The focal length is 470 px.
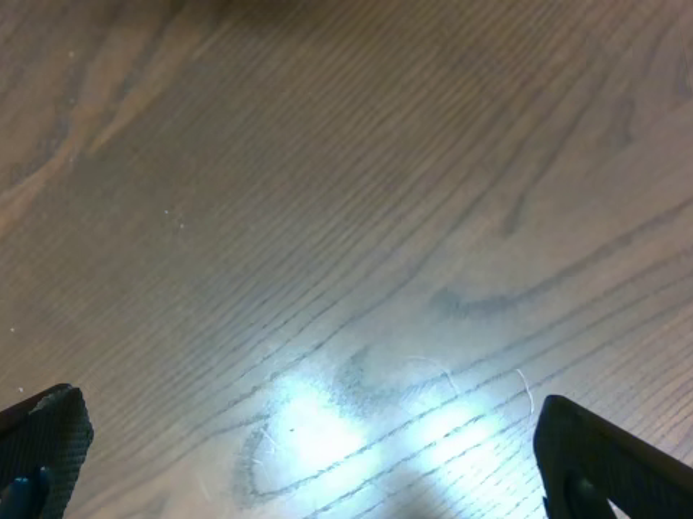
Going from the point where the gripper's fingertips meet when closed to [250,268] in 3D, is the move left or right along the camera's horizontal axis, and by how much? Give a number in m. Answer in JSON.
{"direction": "left", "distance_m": 0.046}

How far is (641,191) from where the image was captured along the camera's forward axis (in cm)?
26.6

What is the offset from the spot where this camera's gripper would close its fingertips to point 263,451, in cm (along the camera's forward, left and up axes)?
(19.1, 4.3, -8.4)

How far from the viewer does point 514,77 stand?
250 millimetres

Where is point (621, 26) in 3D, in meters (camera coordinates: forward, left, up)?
(0.248, -0.139, 0.118)

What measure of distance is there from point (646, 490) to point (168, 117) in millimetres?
246

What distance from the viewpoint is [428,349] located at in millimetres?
278

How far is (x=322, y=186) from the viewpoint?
25.5cm

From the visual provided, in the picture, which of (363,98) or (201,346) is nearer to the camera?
(363,98)

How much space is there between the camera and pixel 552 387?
28.7cm

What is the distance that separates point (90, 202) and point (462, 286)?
0.214 metres

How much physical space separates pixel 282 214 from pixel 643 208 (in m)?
0.197

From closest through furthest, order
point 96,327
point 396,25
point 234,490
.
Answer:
point 396,25 → point 96,327 → point 234,490

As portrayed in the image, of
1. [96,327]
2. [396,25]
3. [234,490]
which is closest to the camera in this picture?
[396,25]

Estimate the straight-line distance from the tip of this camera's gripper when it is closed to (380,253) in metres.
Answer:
0.176

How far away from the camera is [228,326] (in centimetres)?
26.8

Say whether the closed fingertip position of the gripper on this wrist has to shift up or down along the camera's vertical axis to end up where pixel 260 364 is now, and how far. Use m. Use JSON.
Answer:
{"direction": "down", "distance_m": 0.027}

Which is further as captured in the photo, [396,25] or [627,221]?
[627,221]

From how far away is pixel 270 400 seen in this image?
0.914 ft

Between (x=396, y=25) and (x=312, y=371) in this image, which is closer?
(x=396, y=25)

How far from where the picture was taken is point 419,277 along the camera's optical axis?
269 millimetres

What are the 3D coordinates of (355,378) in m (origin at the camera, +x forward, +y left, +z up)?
(0.279, -0.005, -0.070)

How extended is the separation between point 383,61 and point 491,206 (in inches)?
3.82

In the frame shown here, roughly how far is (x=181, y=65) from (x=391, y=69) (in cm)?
11.0

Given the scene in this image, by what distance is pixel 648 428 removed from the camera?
29.7cm

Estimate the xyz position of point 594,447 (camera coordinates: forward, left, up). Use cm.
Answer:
(8.3, -4.2, -3.2)

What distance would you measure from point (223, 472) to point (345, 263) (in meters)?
0.153
